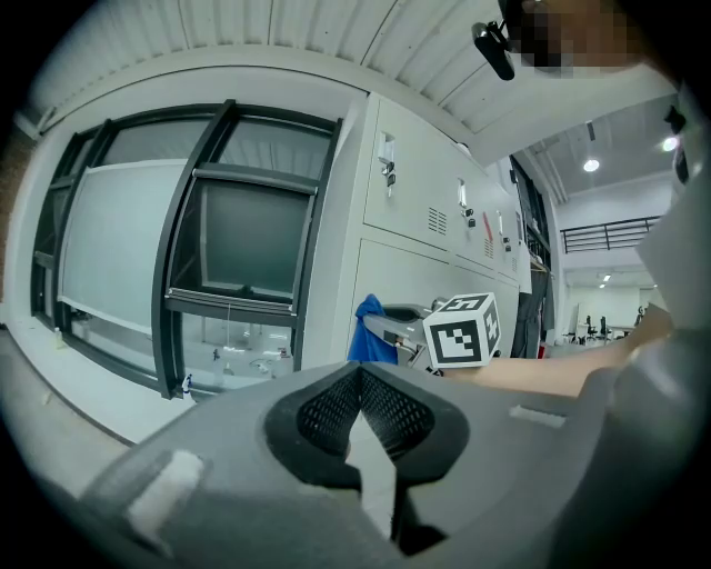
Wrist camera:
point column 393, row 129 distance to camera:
35.1 centimetres.
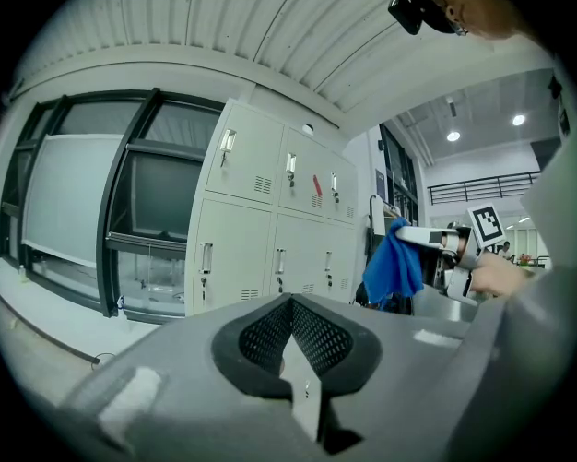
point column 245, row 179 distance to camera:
49.0 centimetres.
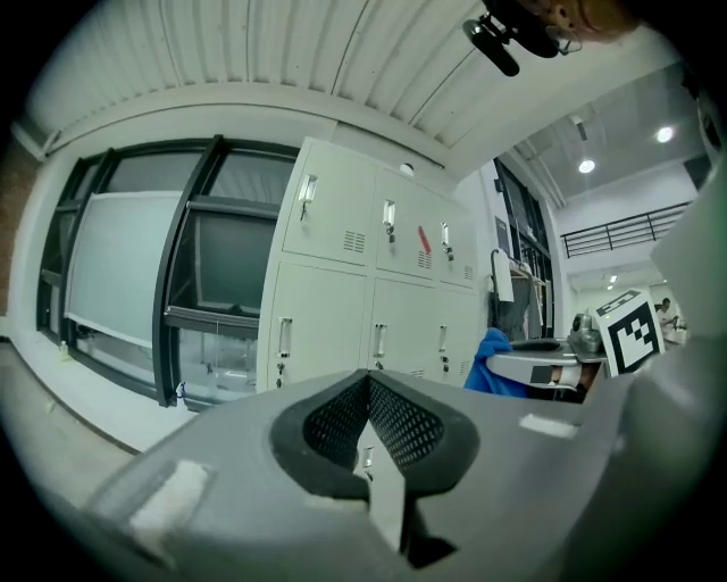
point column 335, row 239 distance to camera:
49.8 centimetres.
